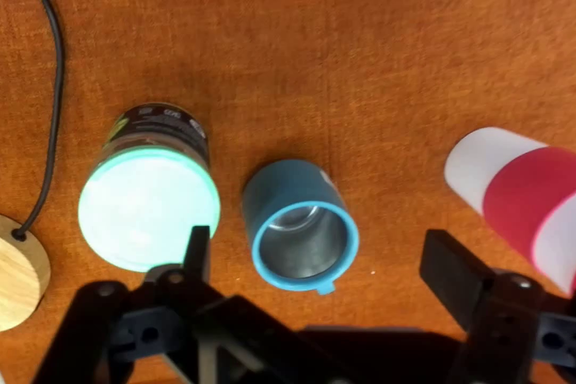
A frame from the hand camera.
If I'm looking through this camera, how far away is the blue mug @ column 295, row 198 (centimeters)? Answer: 28.9
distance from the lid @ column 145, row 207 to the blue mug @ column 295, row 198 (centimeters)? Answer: 10.9
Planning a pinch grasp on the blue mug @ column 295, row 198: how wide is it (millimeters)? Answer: 79
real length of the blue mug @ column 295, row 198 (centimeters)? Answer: 11.2
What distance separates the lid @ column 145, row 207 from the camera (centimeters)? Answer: 24.2
